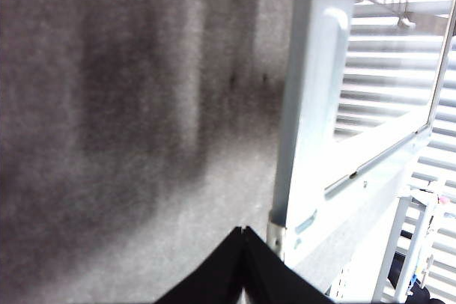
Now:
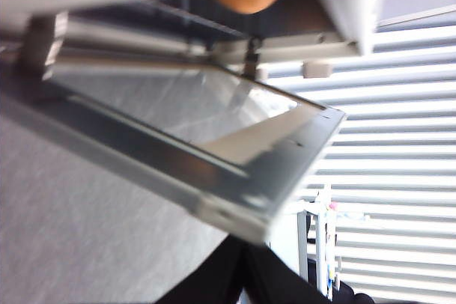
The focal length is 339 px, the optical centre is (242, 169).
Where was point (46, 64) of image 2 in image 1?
out of view
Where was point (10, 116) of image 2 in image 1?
out of view
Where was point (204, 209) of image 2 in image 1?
moved
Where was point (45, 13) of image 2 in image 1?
out of view
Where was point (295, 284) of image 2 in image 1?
on the gripper
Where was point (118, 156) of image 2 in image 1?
moved
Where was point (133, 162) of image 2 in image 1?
moved
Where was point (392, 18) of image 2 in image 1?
out of view
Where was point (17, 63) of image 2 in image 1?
out of view
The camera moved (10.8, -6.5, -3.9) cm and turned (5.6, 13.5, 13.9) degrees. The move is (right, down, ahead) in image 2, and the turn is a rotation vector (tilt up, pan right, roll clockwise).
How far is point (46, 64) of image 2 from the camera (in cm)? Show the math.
In image 1: out of view, so can't triangulate
Estimated depth ~ 16.6 cm
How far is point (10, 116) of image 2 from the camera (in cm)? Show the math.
In image 1: out of view, so can't triangulate
Estimated depth ~ 13.7 cm
